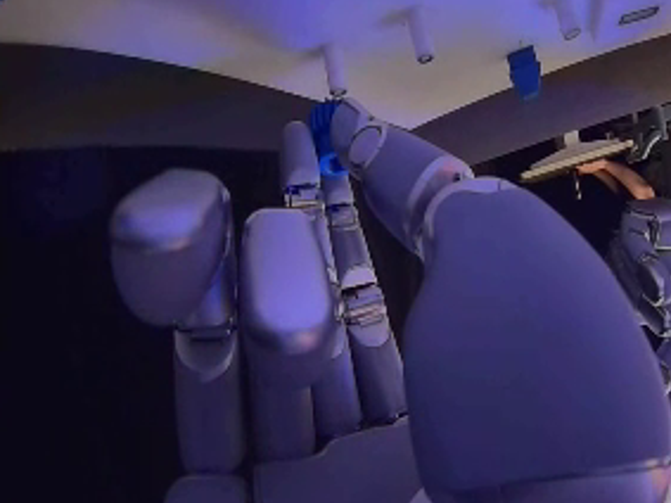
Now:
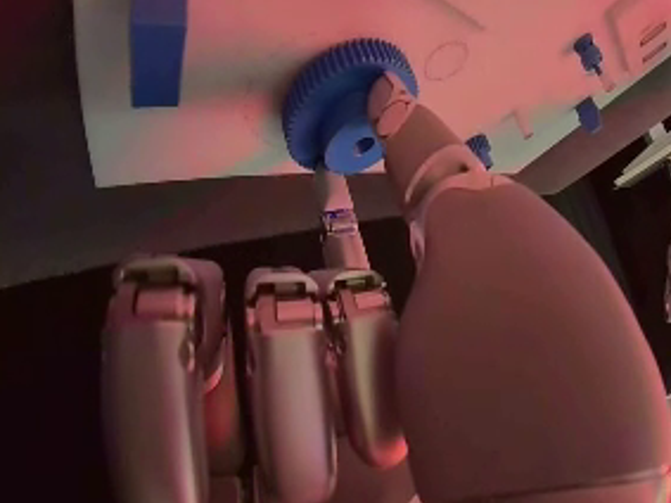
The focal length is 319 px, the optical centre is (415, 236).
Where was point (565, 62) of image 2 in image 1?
out of view
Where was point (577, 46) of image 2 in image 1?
out of view
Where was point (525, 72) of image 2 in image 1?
out of view
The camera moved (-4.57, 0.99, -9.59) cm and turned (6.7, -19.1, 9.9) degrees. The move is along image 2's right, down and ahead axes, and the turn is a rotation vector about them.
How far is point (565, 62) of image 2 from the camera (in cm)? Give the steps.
Match in image 1: out of view, so can't triangulate
Estimated depth: about 18.6 cm
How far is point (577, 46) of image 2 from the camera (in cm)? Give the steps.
Match in image 1: out of view, so can't triangulate
Estimated depth: about 16.9 cm
